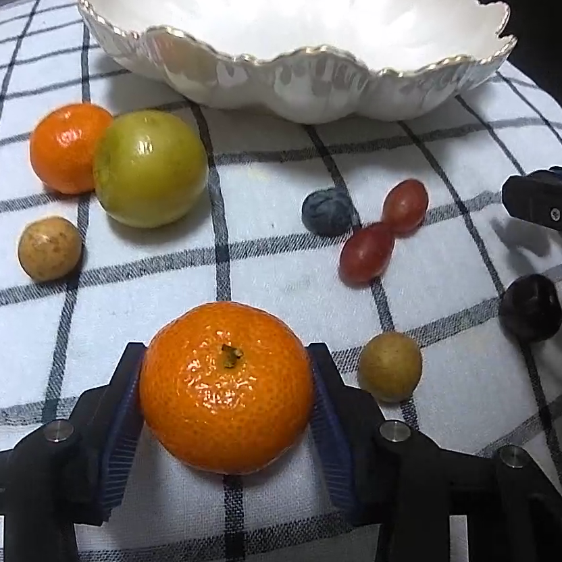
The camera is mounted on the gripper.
Q1. When shrinking the frame from the left edge only, which survives the crop longest, the blueberry or the dark cherry at (530, 306)?
A1. The dark cherry

Q2. A point further along the ray from the dark cherry at (530, 306) past the green fruit at (150, 167) lies on which side of the green fruit at (150, 167), left or right?
A2. Left

Q3. If the robot exchanged the positions of the large mandarin at (225, 390) and the blueberry, would the large mandarin at (225, 390) appear on the right or left of the blueberry?
A3. Right

Q4. Rebuilding this photo as paper cutout layers, should the green fruit at (150, 167) be placed in front of the large mandarin at (225, 390)?
A4. No

Q5. If the smaller mandarin at (67, 145) and the large mandarin at (225, 390) were both pushed leftward across the camera's view, which of the large mandarin at (225, 390) or the smaller mandarin at (67, 145) would be in the lead?
A5. The smaller mandarin

Q6. If someone viewed this photo upside down, would the dark cherry at (530, 306) look higher than the blueberry to them?
A6. Yes

